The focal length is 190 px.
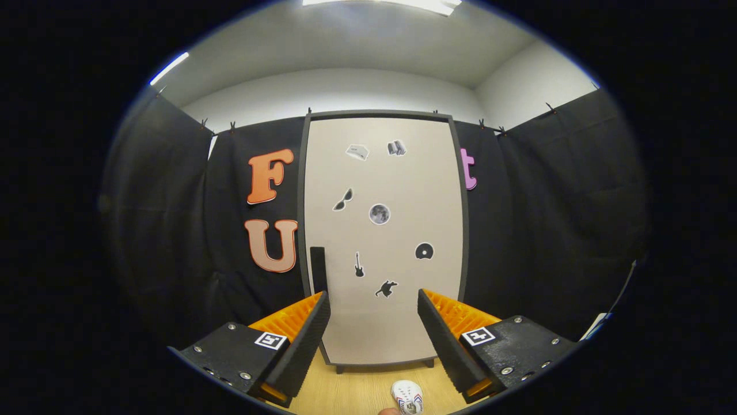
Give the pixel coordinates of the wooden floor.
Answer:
(357,392)

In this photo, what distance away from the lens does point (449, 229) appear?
0.390m

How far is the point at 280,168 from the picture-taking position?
828 mm

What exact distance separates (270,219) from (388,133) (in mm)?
724

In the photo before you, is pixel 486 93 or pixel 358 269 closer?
pixel 358 269

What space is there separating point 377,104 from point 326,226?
60.24 inches

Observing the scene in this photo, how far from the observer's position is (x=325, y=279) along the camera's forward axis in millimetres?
339

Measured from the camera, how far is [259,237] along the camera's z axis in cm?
80.5

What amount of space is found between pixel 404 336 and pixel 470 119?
2.054m

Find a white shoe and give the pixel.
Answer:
[407, 396]

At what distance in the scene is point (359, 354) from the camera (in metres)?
0.363

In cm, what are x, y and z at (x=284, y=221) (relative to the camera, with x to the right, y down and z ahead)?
(-42.1, 3.2, 81.9)

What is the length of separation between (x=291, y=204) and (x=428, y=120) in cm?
70.8

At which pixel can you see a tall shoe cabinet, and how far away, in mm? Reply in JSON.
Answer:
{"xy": [383, 230], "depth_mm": 380}

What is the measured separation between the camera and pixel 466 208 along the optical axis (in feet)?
1.296

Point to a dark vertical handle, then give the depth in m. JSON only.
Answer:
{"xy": [318, 268], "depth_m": 0.340}

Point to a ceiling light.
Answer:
(407, 0)

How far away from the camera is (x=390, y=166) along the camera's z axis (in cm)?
38.8

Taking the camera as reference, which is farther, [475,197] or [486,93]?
[486,93]

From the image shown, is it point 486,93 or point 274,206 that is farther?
point 486,93

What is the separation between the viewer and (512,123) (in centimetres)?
126.2

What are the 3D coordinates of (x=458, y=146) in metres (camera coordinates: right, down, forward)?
(0.210, -0.196, 0.408)
